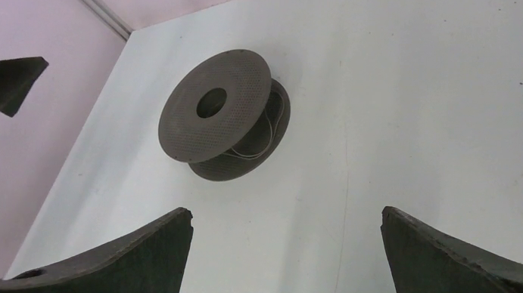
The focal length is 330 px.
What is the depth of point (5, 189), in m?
0.687
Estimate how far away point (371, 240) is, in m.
0.358
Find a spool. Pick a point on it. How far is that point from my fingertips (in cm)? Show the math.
Where the fingertips would meet: pixel (286, 215), depth ≈ 14.9 cm
Spool: pixel (227, 108), depth ≈ 45.6 cm
Ahead = object depth - fingertip depth = 45.6 - 14.9 = 30.7 cm
Right of the fingertips ≈ -8.3 cm
Down from the fingertips ≈ -11.5 cm
Straight-line distance = √(ahead² + right² + down²) = √(30.7² + (-8.3)² + (-11.5)²) = 33.8 cm
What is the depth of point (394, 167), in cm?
38.2
